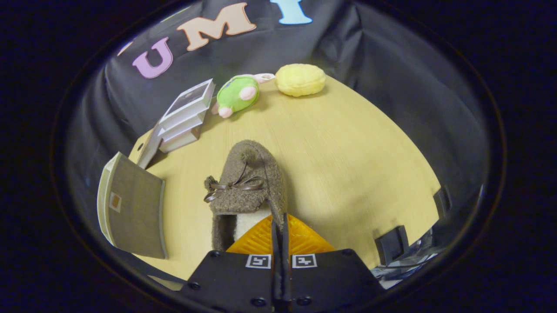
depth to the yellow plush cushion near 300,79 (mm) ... 351
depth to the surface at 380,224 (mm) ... 181
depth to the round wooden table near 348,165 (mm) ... 259
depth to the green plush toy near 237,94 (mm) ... 345
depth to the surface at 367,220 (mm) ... 192
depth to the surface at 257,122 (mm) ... 376
